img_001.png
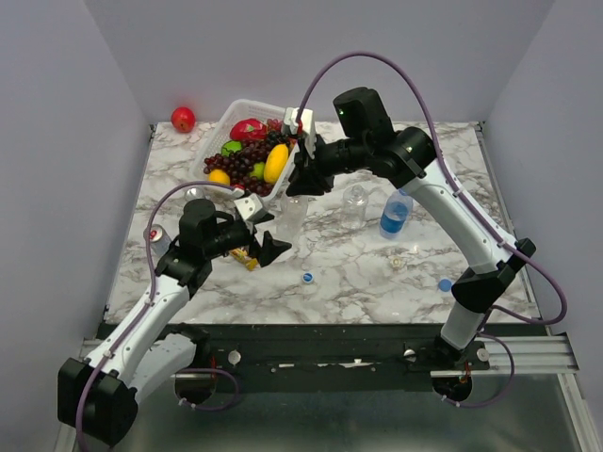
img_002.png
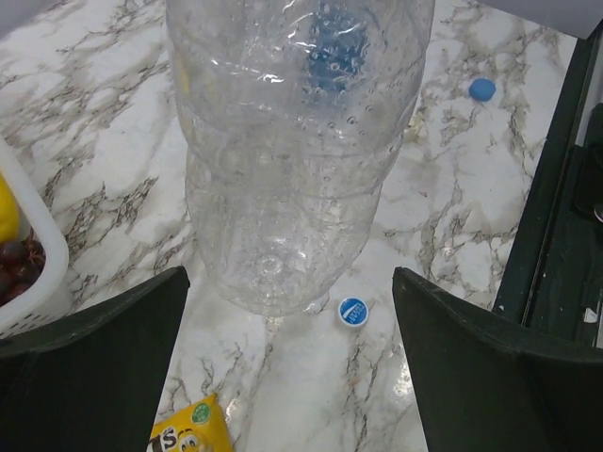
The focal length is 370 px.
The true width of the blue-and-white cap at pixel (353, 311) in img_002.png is 0.028 m.
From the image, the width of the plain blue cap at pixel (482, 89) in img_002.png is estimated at 0.035 m.
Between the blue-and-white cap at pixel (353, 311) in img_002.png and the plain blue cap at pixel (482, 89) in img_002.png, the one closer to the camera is the blue-and-white cap.
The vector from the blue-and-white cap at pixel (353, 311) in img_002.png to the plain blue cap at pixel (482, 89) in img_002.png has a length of 0.365 m.
